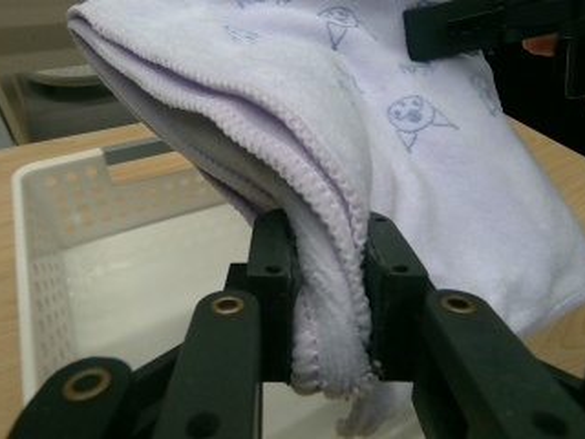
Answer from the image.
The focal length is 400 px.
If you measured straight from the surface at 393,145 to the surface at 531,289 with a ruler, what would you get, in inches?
Around 2.8 inches, point to point.
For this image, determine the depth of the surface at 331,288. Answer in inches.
Approximately 3.5 inches.
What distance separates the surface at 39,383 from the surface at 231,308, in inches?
Close to 6.6 inches.
